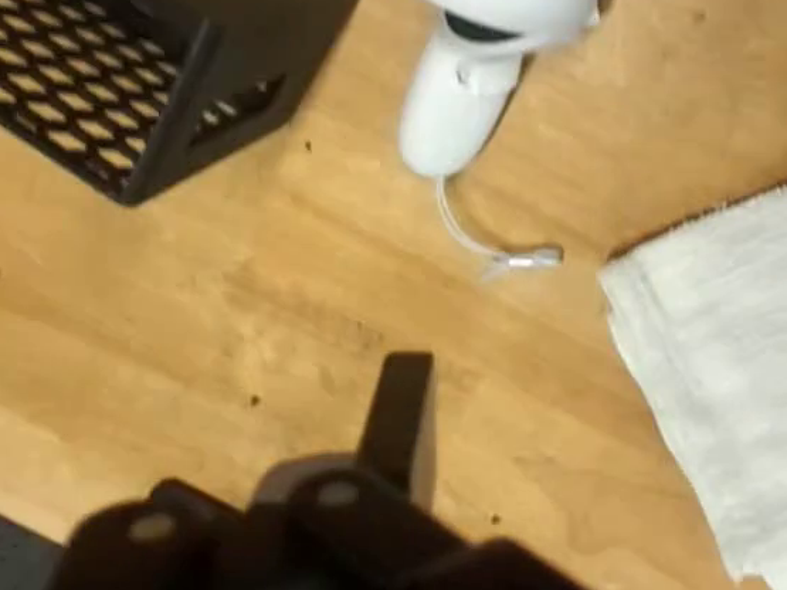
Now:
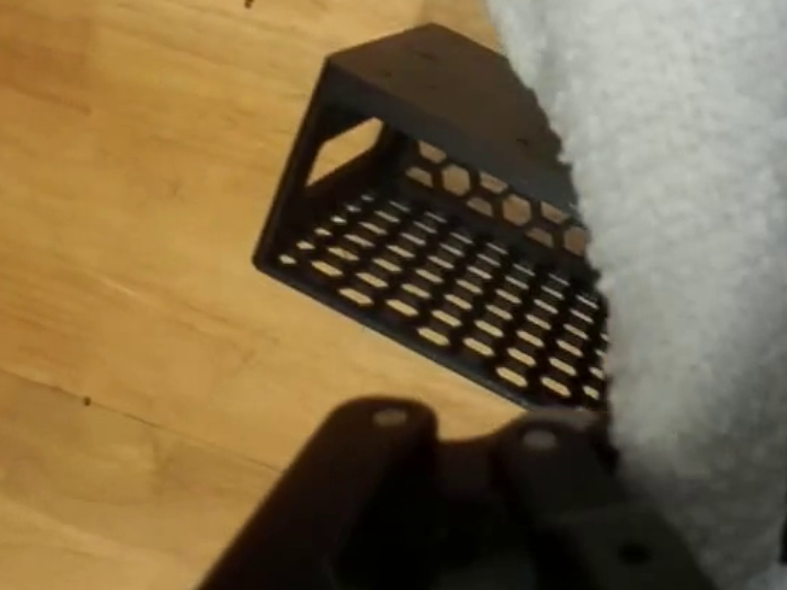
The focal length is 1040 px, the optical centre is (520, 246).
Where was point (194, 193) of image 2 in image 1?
out of view
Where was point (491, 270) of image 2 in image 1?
[125, 61]
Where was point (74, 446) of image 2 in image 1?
out of view
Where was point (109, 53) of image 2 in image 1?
out of view
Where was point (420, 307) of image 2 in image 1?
out of view
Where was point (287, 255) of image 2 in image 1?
out of view
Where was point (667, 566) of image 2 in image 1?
on the gripper
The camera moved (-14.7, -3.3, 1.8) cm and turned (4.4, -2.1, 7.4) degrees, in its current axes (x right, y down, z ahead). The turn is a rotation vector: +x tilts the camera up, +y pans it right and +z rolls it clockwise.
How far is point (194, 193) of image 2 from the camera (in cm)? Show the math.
Match in image 1: out of view, so can't triangulate
Estimated depth ≈ 50.1 cm
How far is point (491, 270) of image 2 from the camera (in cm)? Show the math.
Match in image 1: (125, 61)
Lens distortion: small
Without the rotation = (125, 61) rotated by (-4.4, 2.1, -7.4) degrees = (156, 193)
Shift in x = 156 − 491 = -335 px
Pixels from centre = 156 − 520 = -364 px
Depth = (focal length × move right − pixels from centre × move ahead) / shift = (1040 × (-14.7) − (-364) × 1.8) / (-335) = (-15288 − (-655.2)) / (-335) = -14632.8 / (-335) = 43.7 cm
